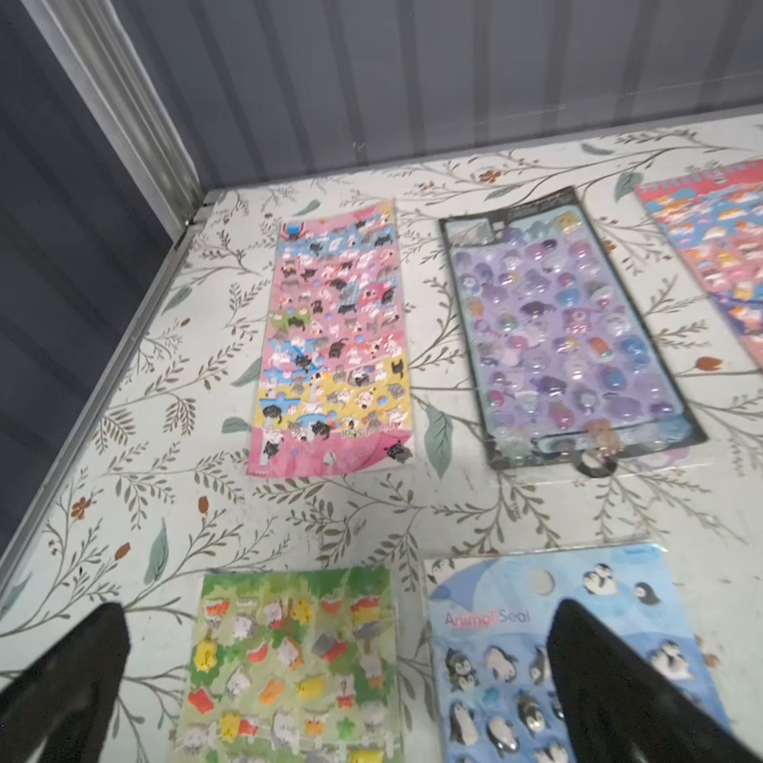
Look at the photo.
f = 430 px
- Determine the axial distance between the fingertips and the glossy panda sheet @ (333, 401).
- Estimated 16.3 cm.
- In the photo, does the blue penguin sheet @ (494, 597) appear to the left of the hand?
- no
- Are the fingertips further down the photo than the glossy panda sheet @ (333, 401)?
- Yes.
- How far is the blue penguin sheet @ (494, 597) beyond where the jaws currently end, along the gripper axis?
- Still 6.1 cm.
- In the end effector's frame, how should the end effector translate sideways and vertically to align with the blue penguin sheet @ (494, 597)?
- Move the gripper 6.8 cm right and 7.0 cm down.
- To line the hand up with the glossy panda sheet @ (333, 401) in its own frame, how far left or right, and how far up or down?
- The sideways and vertical offset from the gripper's axis to the glossy panda sheet @ (333, 401) is 0.1 cm left and 3.9 cm down.
